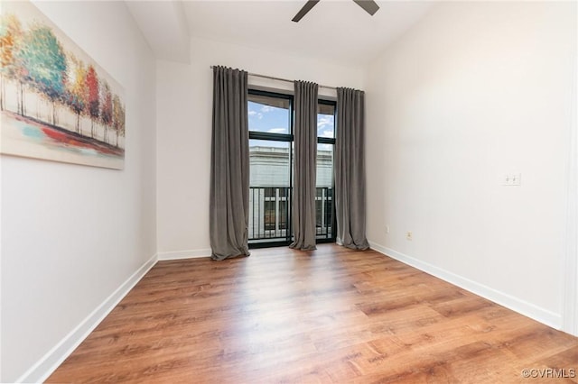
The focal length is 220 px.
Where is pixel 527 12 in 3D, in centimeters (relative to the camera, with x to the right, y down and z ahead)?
(199, -150, 185)

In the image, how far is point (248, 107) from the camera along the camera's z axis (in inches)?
137

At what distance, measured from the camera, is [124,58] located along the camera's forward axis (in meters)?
2.13

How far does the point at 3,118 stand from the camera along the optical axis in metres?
1.00

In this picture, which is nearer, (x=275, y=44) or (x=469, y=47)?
(x=469, y=47)

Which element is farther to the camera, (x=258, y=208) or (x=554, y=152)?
(x=258, y=208)

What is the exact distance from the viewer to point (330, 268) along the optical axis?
9.30 ft

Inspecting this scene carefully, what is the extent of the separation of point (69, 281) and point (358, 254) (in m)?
3.20

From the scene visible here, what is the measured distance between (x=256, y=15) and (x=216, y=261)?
3190 mm

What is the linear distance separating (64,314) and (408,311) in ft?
8.01

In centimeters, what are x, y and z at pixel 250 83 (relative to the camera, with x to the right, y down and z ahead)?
(-59, -166, 340)

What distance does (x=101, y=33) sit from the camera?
5.74ft

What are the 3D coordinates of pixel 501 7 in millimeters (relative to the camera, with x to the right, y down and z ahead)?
(1936, -1681, 2029)

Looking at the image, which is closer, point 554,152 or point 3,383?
point 3,383

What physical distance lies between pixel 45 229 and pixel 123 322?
92 cm

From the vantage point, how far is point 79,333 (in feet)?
4.77

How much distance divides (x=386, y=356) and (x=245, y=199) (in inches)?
96.9

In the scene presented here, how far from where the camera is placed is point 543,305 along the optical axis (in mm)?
1766

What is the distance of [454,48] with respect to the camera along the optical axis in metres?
2.46

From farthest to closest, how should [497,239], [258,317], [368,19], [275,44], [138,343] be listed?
[275,44]
[368,19]
[497,239]
[258,317]
[138,343]

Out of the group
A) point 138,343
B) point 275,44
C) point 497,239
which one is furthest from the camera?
point 275,44

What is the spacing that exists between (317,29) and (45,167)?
125 inches

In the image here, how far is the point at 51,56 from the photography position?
124cm
